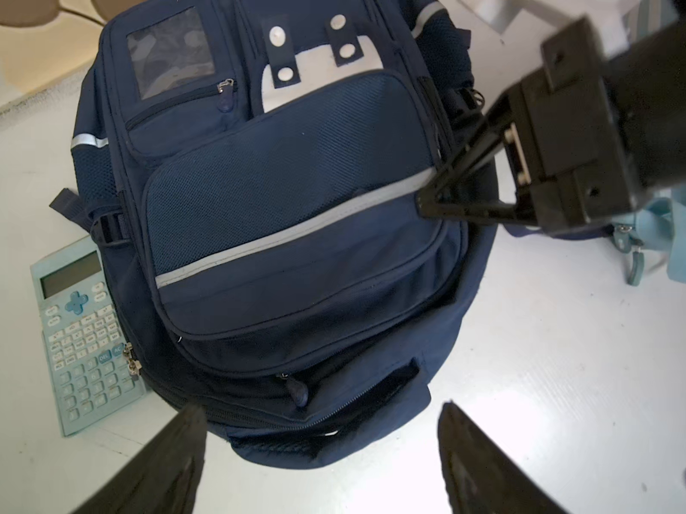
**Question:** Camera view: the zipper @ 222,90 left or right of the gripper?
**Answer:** left

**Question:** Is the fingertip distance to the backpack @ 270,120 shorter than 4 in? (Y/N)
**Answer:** N

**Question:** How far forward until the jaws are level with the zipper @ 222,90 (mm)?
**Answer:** around 220 mm

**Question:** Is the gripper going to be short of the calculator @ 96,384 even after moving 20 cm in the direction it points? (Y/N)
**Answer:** N

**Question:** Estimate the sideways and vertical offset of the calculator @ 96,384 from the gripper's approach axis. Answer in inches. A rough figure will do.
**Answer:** 8 in to the left / 5 in down

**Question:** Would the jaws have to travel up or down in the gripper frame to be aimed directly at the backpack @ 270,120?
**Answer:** up

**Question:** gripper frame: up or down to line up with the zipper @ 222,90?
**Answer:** up

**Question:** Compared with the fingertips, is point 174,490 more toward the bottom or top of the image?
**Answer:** bottom

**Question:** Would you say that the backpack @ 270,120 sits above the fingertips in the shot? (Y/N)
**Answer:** Y

